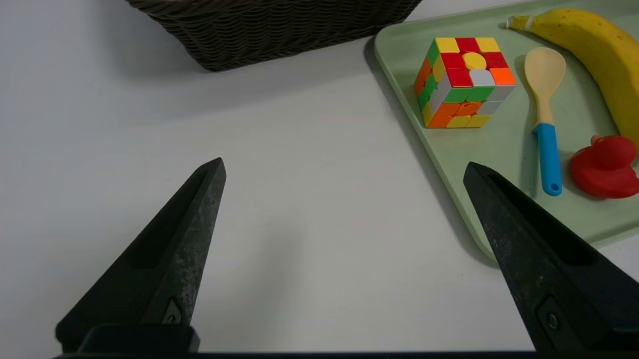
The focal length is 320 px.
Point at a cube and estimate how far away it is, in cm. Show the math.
Location: (465, 79)
Edges: (414, 82), (515, 82)
Size in the image = 515 - 414 = 101 px
Actual size ≈ 8.6 cm
Distance = focal length × actual size / size in the image = 320 × 8.6 / 101 = 27.2 cm
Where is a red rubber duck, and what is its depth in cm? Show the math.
Location: (602, 172)
Edges: (603, 137), (604, 197)
Size in the image = √((604 - 603)² + (197 - 137)²) = 60 px
Actual size ≈ 4.9 cm
Distance = focal length × actual size / size in the image = 320 × 4.9 / 60 = 26.1 cm
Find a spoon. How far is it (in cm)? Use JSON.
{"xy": [544, 64], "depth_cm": 32.9}
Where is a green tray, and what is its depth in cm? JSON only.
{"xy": [497, 145], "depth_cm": 29.2}
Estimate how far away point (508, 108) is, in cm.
31.2
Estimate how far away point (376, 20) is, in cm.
32.5
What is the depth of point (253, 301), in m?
0.22
